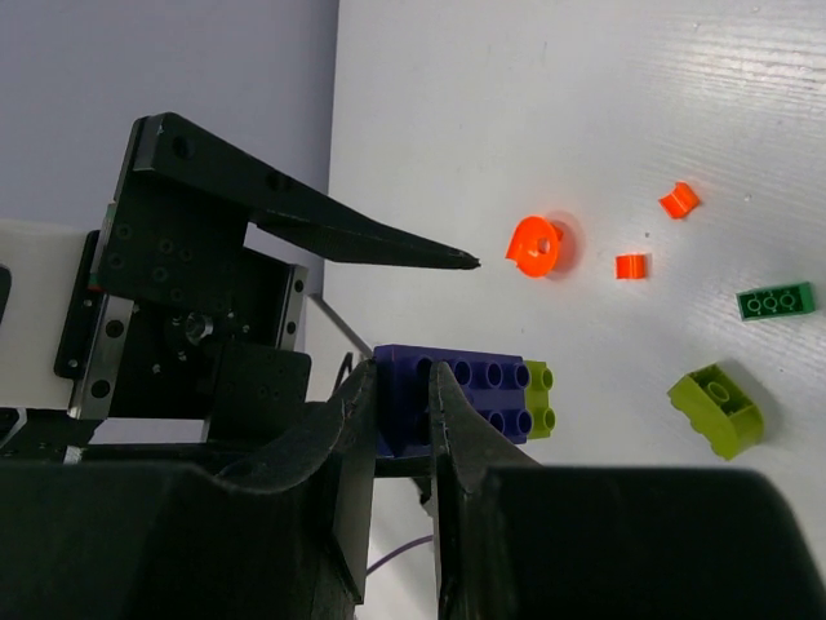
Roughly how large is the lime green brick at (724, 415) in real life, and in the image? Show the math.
True span: about 4.9 cm
Endpoints: (688, 375), (750, 445)
Apparent span = sqrt((750 - 688)^2 + (445 - 375)^2) = 94 px
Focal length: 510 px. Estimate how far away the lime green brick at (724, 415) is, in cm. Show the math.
Depth = focal length * true span / apparent span = 510 * 4.9 / 94 = 26.6 cm
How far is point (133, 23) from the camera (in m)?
0.569
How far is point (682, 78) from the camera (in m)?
0.295
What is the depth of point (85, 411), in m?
0.159
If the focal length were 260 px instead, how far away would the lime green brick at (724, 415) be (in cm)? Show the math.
Depth = focal length * true span / apparent span = 260 * 4.9 / 94 = 13.6 cm
